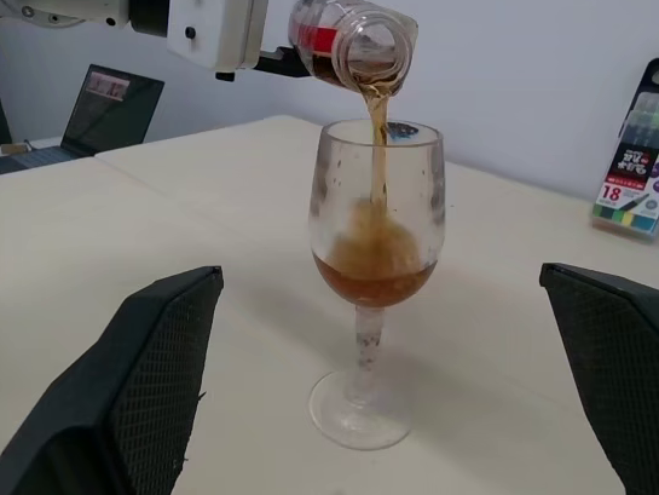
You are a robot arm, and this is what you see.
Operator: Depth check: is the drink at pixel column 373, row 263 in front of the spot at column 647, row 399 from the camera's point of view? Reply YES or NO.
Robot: NO
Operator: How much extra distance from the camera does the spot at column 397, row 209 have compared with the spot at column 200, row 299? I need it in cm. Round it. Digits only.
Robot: 13
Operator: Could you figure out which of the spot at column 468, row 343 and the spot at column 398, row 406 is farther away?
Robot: spot at column 468, row 343
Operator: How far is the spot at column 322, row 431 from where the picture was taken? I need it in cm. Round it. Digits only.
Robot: 28
